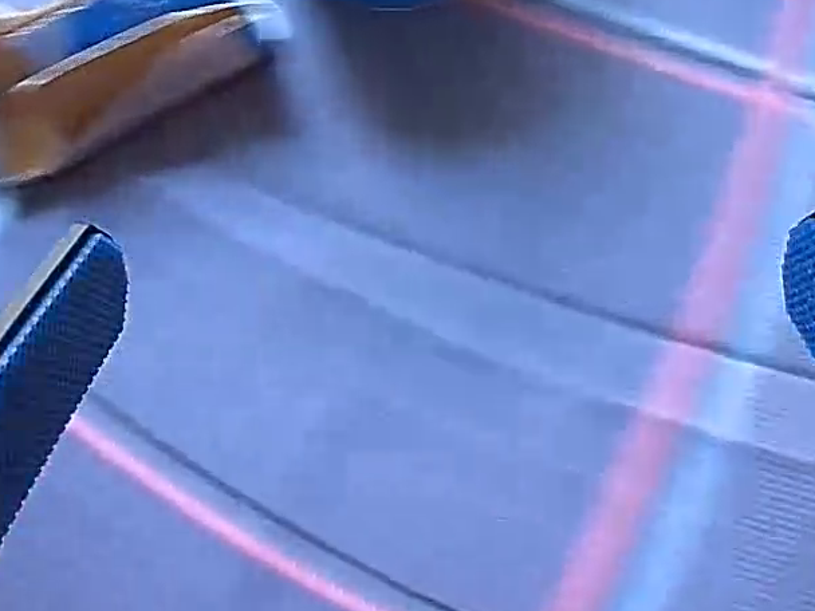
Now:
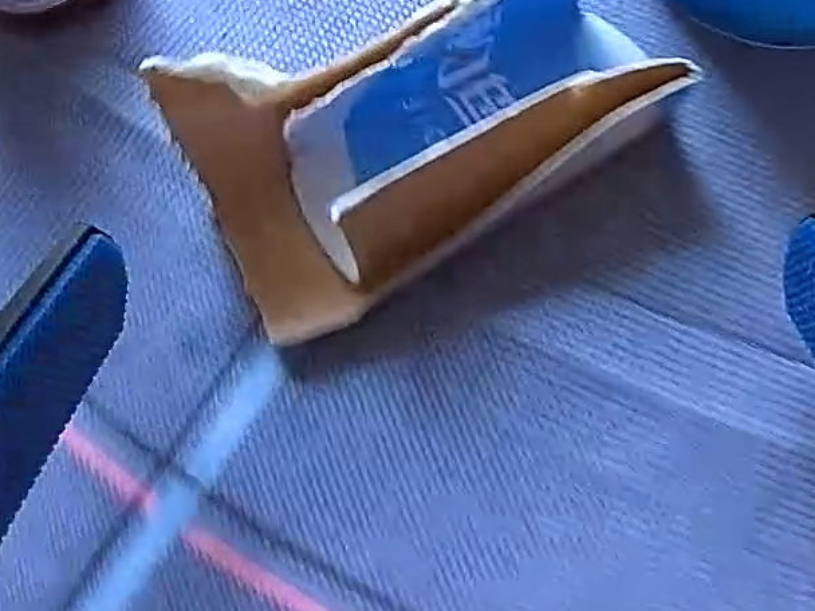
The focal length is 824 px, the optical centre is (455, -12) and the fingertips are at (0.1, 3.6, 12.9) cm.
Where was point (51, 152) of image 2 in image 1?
out of view
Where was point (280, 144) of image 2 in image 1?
[7, 55]
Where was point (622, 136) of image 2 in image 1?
[232, 59]
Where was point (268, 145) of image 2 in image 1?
[1, 57]
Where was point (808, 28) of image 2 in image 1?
out of view
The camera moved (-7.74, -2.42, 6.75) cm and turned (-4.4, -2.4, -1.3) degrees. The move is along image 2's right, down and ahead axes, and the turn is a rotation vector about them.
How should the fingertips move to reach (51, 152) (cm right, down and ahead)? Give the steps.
Same point in image 1: out of view, so can't triangulate
Estimated depth: about 15.1 cm
Right of the camera: about -8.2 cm
Down from the camera: about 3.3 cm
From the fingertips = (right, down, depth) - fingertips = (-8.2, 3.3, 15.1) - (0.1, 3.6, 12.9) = (-8.3, -0.3, 2.2) cm
Between the fingers? no
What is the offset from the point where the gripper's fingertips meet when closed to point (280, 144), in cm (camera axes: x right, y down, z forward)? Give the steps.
Same point in image 1: (7, 55)
Lens distortion: too large to triangulate
Estimated depth: about 12.8 cm
Right of the camera = (x - centre x) * depth / focal length = (280 - 455) * 12.8 / 824 = -2.7 cm
Down from the camera = (y - centre y) * depth / focal length = (144 - (-12)) * 12.8 / 824 = 2.4 cm
From the fingertips = (right, down, depth) - fingertips = (-2.7, 2.4, 12.8) - (0.1, 3.6, 12.9) = (-2.8, -1.2, -0.1) cm
Between the fingers? maybe
